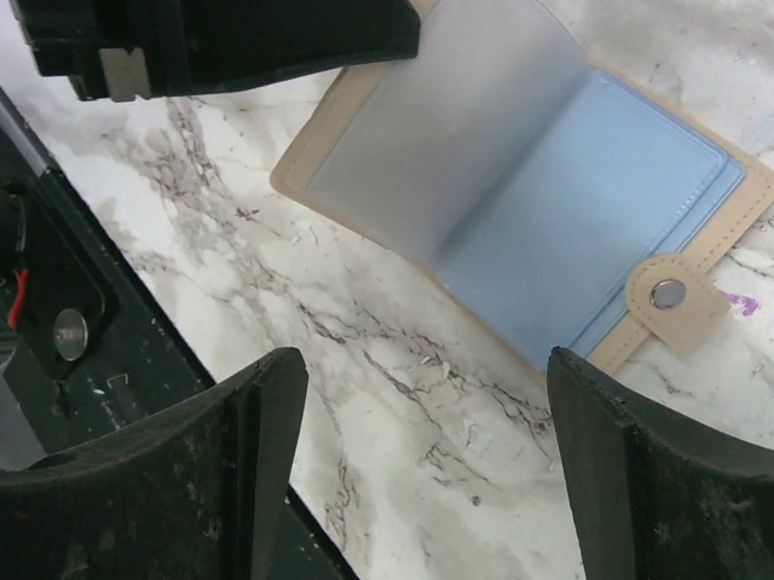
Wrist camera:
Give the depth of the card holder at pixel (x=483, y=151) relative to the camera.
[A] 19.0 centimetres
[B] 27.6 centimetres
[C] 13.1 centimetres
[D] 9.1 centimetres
A
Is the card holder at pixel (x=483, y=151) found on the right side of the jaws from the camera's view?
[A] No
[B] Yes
B
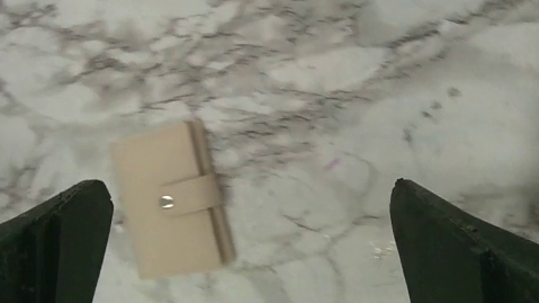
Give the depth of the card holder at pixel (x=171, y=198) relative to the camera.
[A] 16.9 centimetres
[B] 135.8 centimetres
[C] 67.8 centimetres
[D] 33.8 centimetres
D
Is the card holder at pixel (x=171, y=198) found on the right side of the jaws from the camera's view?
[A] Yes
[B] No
B
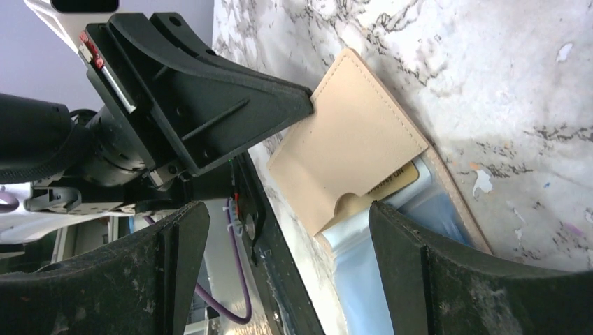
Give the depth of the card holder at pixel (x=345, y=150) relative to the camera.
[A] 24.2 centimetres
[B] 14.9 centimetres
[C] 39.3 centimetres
B
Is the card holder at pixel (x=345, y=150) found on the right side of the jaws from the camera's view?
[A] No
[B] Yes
B
